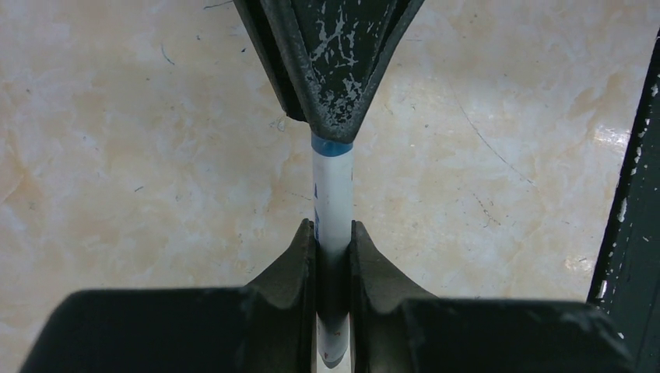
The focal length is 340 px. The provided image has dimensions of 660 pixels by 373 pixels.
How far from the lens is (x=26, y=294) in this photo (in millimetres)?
257

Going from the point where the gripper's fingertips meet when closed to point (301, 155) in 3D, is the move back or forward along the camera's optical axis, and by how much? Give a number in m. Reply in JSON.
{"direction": "forward", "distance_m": 0.106}

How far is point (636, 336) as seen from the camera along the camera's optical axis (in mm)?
261

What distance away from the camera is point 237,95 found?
253mm

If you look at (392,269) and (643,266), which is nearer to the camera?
(392,269)

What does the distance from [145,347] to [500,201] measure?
10.61 inches

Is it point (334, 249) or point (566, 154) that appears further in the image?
point (566, 154)

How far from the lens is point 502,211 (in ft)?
0.848

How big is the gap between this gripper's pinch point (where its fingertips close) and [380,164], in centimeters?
11.8

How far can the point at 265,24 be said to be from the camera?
85mm

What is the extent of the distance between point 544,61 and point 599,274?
0.172 meters

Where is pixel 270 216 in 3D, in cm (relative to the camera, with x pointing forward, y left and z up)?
(25.7, 5.0, -2.3)

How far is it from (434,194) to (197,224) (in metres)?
0.183

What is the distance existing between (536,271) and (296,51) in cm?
26.8

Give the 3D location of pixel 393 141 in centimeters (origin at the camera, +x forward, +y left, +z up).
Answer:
(25.6, -4.4, 3.5)

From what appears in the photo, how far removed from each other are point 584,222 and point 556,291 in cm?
5.8

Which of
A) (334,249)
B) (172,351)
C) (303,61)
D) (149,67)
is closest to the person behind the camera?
(172,351)

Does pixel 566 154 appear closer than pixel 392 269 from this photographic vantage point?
No

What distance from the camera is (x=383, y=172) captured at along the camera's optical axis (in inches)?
10.10

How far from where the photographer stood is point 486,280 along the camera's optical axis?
260mm

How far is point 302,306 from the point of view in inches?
2.79

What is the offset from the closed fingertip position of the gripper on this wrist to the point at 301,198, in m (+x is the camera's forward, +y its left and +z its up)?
(0.107, 0.026, 0.010)

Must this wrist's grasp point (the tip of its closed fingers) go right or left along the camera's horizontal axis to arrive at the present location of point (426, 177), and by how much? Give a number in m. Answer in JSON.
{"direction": "right", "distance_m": 0.069}

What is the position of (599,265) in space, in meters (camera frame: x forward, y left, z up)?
(0.261, -0.207, -0.062)

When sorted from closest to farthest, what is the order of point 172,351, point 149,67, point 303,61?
point 172,351, point 303,61, point 149,67

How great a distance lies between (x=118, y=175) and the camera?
25.4cm

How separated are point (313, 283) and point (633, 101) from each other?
0.996ft
